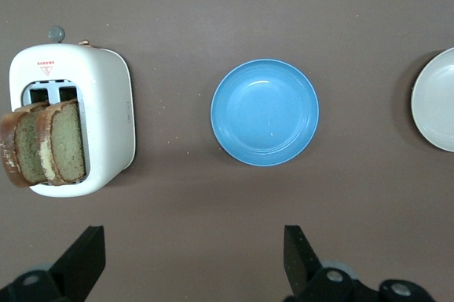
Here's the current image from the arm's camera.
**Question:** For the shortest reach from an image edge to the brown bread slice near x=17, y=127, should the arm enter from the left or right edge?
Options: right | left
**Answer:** left

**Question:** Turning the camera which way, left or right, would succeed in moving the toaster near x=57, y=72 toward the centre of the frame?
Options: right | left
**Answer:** left

